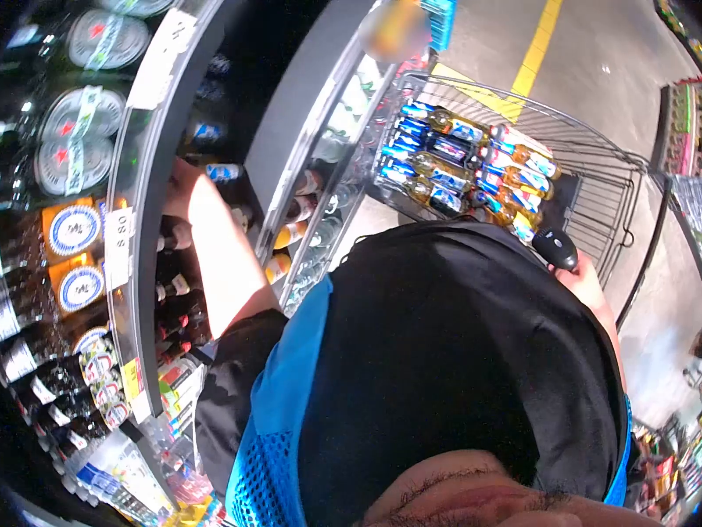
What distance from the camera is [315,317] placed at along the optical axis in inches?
10.27

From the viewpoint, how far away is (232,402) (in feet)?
0.623

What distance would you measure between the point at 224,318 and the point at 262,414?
0.227 meters

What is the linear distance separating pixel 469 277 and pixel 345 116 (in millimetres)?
682

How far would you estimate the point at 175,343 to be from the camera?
1.621ft

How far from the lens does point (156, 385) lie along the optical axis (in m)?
0.338

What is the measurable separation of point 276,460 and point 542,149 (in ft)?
3.391

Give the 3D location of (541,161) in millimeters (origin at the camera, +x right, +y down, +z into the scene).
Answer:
(595, -327, 648)

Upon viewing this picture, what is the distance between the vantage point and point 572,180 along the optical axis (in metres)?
0.611

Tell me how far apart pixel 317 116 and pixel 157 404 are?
25.68 inches

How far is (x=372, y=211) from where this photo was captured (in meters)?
1.388

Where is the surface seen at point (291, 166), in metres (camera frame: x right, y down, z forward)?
(-0.124, -0.201, 0.524)

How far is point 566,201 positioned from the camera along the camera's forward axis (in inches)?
24.79

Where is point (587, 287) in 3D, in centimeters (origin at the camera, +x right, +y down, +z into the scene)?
(39.5, 3.7, 31.9)

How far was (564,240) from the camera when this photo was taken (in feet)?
1.142

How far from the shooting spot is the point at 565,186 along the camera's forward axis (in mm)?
634
